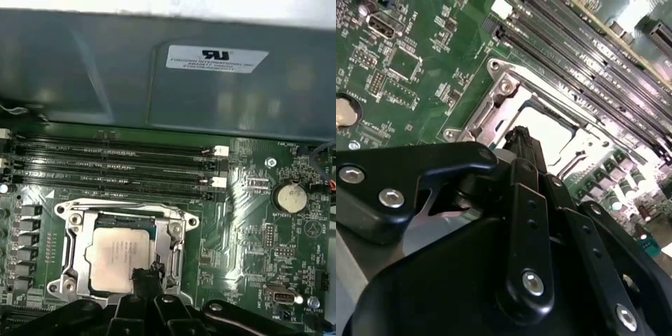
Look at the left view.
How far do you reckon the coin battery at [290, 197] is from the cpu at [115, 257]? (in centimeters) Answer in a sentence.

The cpu at [115, 257] lies at a distance from the coin battery at [290, 197] of about 13 cm.

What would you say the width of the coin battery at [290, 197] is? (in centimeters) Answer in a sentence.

The true width of the coin battery at [290, 197] is 2 cm.

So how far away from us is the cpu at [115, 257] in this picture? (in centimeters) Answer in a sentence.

The z-distance from the camera to the cpu at [115, 257] is 19 cm.

